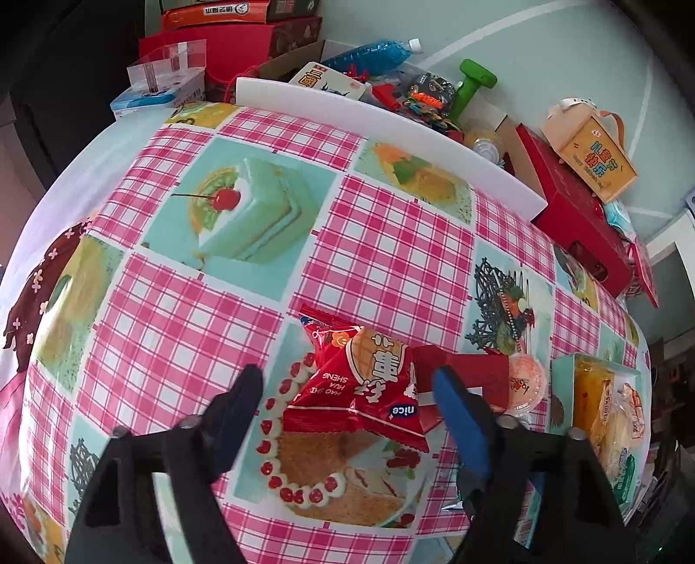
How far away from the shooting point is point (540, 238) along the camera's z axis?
0.817 ft

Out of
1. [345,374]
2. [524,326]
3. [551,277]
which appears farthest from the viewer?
[551,277]

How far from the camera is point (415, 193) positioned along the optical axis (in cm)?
21.5

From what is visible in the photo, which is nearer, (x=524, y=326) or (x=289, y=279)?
(x=289, y=279)

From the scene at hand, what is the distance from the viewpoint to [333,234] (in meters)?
0.19

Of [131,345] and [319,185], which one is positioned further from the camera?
[319,185]

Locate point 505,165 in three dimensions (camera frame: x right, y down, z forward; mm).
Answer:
(281, -236, 369)

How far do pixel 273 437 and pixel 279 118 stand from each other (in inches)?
10.45

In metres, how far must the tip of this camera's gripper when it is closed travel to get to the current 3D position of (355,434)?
0.05

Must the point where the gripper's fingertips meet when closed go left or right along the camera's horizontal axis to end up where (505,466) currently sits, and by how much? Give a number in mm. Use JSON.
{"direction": "right", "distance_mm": 44}

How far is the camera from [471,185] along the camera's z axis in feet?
0.81

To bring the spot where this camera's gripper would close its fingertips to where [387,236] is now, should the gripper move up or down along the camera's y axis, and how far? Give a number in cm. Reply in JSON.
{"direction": "up", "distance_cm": 8.1}

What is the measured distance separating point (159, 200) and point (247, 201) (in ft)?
0.24

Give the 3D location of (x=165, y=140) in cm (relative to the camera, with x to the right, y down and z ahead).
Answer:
(-16.9, -14.8, 17.3)

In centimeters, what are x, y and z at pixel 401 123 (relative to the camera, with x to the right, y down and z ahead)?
(5.8, -18.5, 23.5)

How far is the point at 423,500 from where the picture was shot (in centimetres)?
13.5

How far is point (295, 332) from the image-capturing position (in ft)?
0.52

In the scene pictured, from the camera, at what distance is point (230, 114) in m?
0.20

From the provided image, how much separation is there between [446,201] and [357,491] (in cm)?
24.0

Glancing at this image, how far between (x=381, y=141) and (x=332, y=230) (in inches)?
5.87

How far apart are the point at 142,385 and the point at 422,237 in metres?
0.23

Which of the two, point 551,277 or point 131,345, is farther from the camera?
point 551,277

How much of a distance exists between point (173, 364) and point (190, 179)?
140 mm

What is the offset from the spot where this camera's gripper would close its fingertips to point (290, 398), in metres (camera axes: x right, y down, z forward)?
(-0.032, 0.023, 0.013)

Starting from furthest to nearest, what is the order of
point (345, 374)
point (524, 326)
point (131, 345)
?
point (524, 326) > point (131, 345) > point (345, 374)

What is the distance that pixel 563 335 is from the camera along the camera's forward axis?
0.22 metres

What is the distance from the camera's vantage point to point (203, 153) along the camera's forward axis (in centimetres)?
17.8
